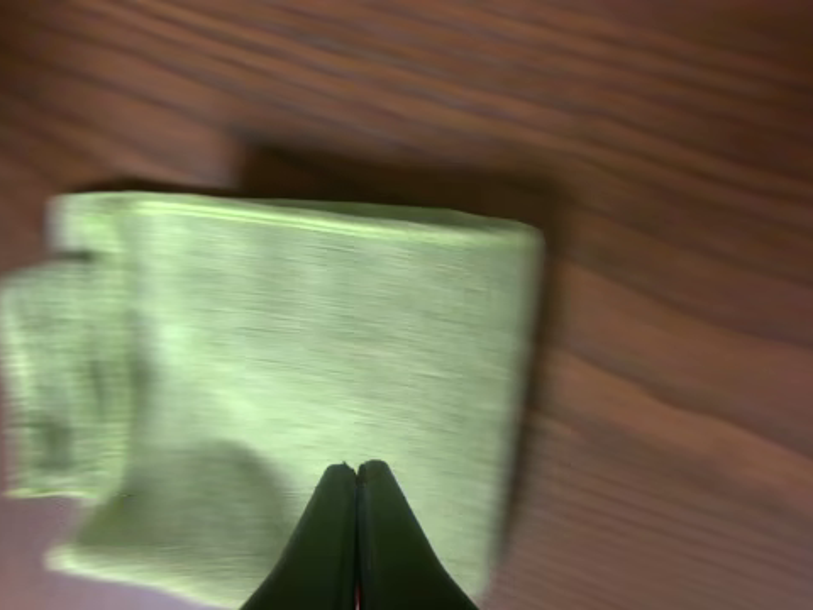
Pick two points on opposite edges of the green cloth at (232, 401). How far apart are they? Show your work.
Real span ~ 18.2 cm
Edge pixels: (6, 390), (515, 416)
Span in the image = sqrt((515 - 6)**2 + (416 - 390)**2) = 510 px
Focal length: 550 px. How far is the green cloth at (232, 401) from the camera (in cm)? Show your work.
Depth = focal length * real span / span in the image = 550 * 18.2 / 510 = 19.6 cm
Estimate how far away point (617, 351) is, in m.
0.16
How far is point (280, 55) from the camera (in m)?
0.17
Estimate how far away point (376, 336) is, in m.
0.17
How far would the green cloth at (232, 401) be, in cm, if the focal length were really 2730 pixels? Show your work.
Depth = focal length * real span / span in the image = 2730 * 18.2 / 510 = 97.4 cm
